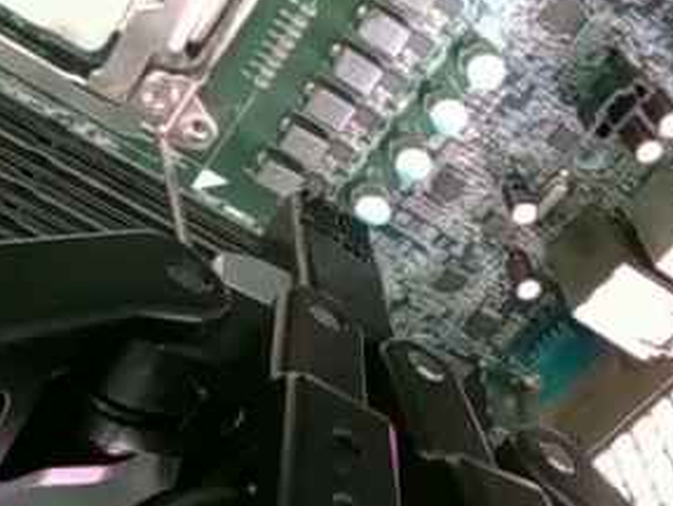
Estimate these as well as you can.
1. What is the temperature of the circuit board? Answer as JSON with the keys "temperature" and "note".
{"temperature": null, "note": "The board's temperature can't be told from a photo."}
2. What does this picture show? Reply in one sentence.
It shows a close-up of a black mechanical gripper over a green circuit board crowded with electronic components.
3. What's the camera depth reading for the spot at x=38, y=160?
about 22.0 cm
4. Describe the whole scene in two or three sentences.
A black jointed gripper fills the lower part of the view, reaching over a green circuit board. The board carries a row of grey block-shaped components, several round capacitors with bright tops and many tiny parts. At the upper left are a metal frame with a thin metal rod and a bank of long, dark parallel slots.
